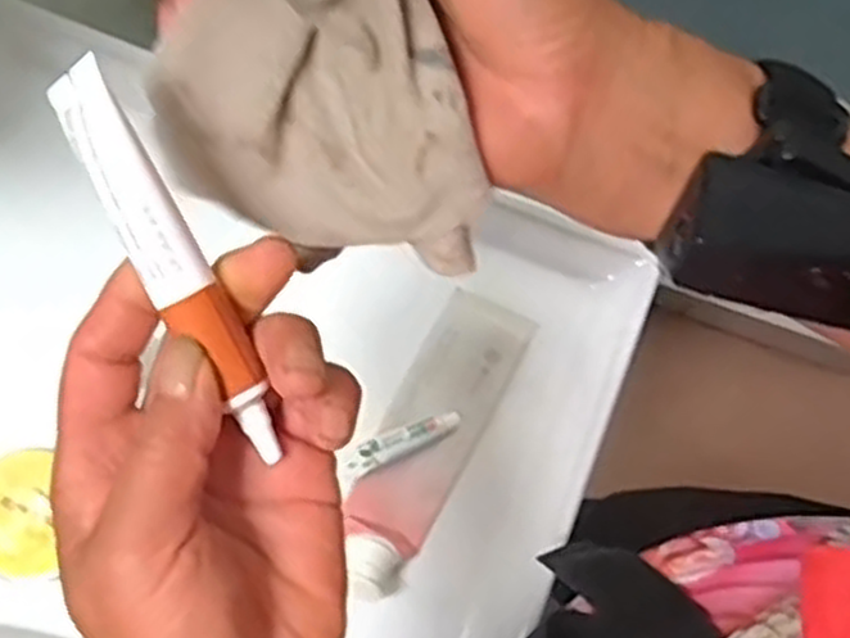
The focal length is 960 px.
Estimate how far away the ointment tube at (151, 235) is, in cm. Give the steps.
Edges: (64, 73), (280, 459)
Actual span ≈ 11.9 cm
Apparent span = √((280 - 64)² + (459 - 73)²) = 442 px
Depth = focal length × actual span / apparent span = 960 × 11.9 / 442 = 25.8 cm
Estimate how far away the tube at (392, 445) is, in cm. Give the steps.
Edges: (338, 475), (459, 416)
Actual span ≈ 7.8 cm
Apparent span = √((459 - 338)² + (475 - 416)²) = 135 px
Depth = focal length × actual span / apparent span = 960 × 7.8 / 135 = 55.5 cm
